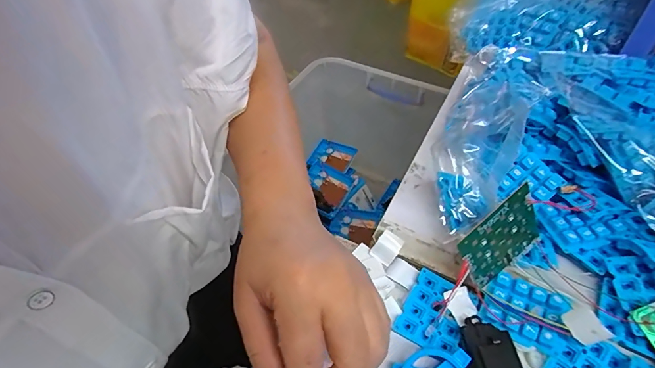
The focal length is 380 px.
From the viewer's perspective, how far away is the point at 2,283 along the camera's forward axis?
17.8 cm

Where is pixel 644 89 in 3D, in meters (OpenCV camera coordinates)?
(0.291, -0.087, 0.344)

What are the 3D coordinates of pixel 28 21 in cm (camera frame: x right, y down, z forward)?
(-13.6, -7.4, 17.0)

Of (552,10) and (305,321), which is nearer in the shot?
(305,321)

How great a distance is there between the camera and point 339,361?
0.20 meters

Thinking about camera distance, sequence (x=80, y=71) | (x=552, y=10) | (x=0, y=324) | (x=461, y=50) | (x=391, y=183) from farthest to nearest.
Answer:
1. (x=391, y=183)
2. (x=461, y=50)
3. (x=552, y=10)
4. (x=80, y=71)
5. (x=0, y=324)

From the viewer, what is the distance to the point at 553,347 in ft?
0.90

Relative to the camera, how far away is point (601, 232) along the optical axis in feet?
1.03

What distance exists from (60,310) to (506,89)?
394 millimetres

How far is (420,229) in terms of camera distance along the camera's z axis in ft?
1.14

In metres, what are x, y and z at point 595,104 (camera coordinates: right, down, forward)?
(0.243, -0.072, 0.340)

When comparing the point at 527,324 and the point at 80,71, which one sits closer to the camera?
the point at 80,71

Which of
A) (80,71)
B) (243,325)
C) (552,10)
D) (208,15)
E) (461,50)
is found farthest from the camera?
(461,50)

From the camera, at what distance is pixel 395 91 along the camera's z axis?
1.02 meters

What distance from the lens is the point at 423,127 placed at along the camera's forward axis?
1114 mm

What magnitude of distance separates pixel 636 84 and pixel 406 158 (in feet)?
2.80

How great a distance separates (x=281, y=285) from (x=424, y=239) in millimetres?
177

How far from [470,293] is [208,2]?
303 millimetres

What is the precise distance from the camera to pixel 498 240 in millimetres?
291

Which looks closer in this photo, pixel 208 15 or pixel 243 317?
pixel 243 317

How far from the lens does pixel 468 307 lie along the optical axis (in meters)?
0.30

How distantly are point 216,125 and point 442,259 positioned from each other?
225 millimetres

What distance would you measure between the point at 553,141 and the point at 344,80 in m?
0.96
